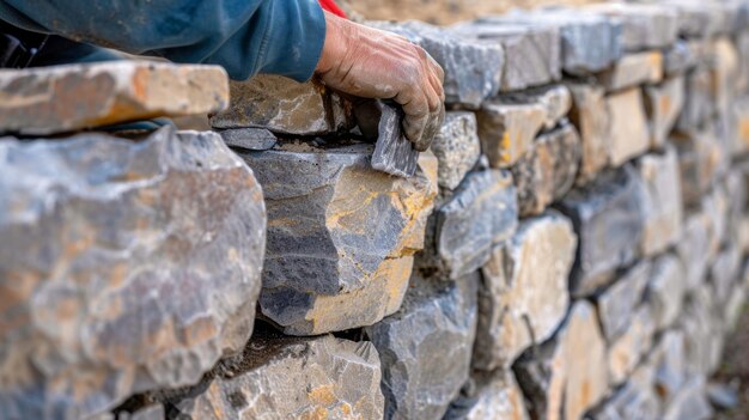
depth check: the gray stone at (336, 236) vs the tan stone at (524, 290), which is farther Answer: The tan stone, by depth.
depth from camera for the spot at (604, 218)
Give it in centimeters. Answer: I'd say 218.4 centimeters.
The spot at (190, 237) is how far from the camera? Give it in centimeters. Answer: Around 113.7 centimeters.
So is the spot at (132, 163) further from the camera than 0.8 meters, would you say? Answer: yes
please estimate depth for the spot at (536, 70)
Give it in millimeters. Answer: Approximately 1896 millimeters.
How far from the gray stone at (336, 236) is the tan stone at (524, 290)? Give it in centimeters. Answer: I get 52.3 centimeters.
